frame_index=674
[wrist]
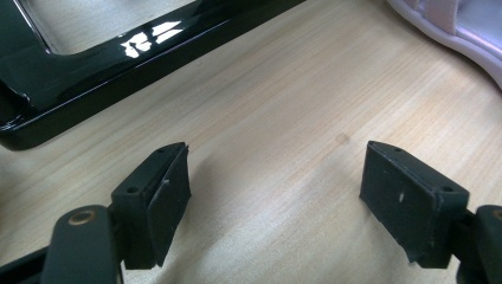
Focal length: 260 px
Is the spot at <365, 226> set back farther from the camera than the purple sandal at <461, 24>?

No

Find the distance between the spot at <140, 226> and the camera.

Approximately 6.1 cm

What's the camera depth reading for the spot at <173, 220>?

Approximately 7.6 cm

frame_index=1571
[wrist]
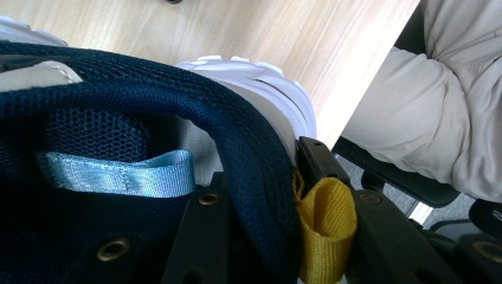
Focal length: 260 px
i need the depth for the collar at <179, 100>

Approximately 7.5 cm

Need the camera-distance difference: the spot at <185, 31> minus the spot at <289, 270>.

Approximately 21.3 cm

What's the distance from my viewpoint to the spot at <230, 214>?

Approximately 7.0 cm

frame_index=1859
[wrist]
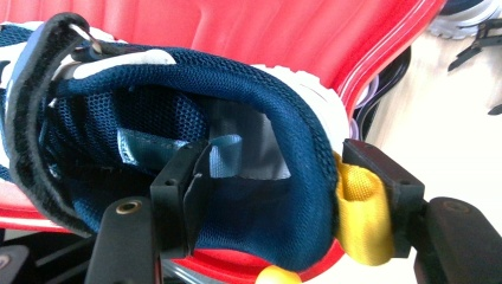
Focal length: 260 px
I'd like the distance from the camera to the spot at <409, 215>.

Approximately 7.1 cm

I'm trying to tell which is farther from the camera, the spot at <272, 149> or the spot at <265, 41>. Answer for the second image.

The spot at <265, 41>

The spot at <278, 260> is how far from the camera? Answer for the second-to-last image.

Approximately 6.8 cm

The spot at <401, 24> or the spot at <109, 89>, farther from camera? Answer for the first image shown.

The spot at <401, 24>

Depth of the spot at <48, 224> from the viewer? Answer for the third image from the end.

Approximately 9.8 cm

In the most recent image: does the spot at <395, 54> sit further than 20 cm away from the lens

No

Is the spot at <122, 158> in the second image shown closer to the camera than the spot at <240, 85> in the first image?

Yes

